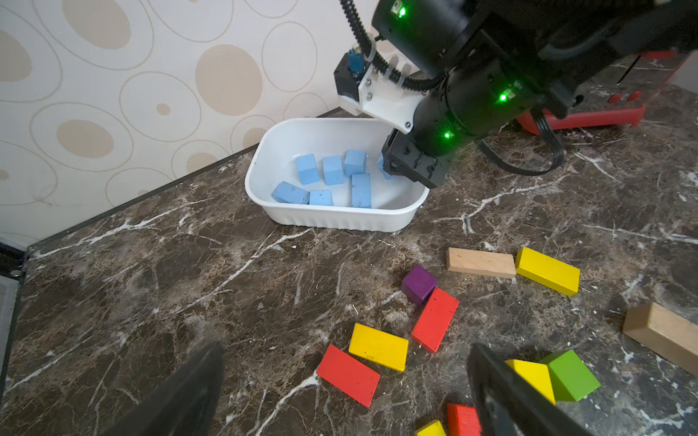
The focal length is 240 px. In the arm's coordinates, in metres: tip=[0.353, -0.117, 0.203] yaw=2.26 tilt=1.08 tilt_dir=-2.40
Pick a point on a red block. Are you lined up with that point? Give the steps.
Red block: at (352, 377)
Going straight down, the gripper lands at: (364, 381)
Offset right in the picture ≈ -0.012 m
Offset up in the picture ≈ 0.003 m
Picture right, in the arm's axes = (cos(yaw), sin(yaw)) = (cos(2.26), sin(2.26)) = (-0.636, 0.772)
Picture up, in the arm's axes = (-sin(yaw), cos(yaw)) = (-0.772, -0.636)
Move = offset right × picture right + offset up × picture up = -0.012 × (-0.636, 0.772) + 0.003 × (-0.772, -0.636) = (0.005, -0.011) m
Target = tip + move = (0.353, -0.117) + (0.005, -0.011) = (0.358, -0.128) m
Distance to move = √(0.005² + (-0.011)²) = 0.012 m
Lined up (within 0.02 m)? 0.012 < 0.02, so yes
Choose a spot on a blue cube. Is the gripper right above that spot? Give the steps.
Blue cube: at (309, 176)
Going straight down, the gripper lands at: (364, 381)
Offset right in the picture ≈ -0.076 m
Offset up in the picture ≈ 0.260 m
Picture right, in the arm's axes = (cos(yaw), sin(yaw)) = (cos(2.26), sin(2.26)) = (-0.636, 0.772)
Picture up, in the arm's axes = (-sin(yaw), cos(yaw)) = (-0.772, -0.636)
Move = offset right × picture right + offset up × picture up = -0.076 × (-0.636, 0.772) + 0.260 × (-0.772, -0.636) = (-0.152, -0.224) m
Target = tip + move = (0.353, -0.117) + (-0.152, -0.224) = (0.201, -0.341) m
Distance to move = √((-0.152)² + (-0.224)²) = 0.271 m
Lined up (within 0.02 m)? 0.271 ≥ 0.02, so no
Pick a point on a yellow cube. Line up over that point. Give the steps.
Yellow cube: at (376, 346)
Going straight down, the gripper lands at: (364, 381)
Offset right in the picture ≈ 0.014 m
Offset up in the picture ≈ 0.030 m
Picture right, in the arm's axes = (cos(yaw), sin(yaw)) = (cos(2.26), sin(2.26)) = (-0.636, 0.772)
Picture up, in the arm's axes = (-sin(yaw), cos(yaw)) = (-0.772, -0.636)
Move = offset right × picture right + offset up × picture up = 0.014 × (-0.636, 0.772) + 0.030 × (-0.772, -0.636) = (-0.032, -0.008) m
Target = tip + move = (0.353, -0.117) + (-0.032, -0.008) = (0.321, -0.125) m
Distance to move = √((-0.032)² + (-0.008)²) = 0.033 m
Lined up before the move (within 0.02 m)? 0.033 ≥ 0.02, so no
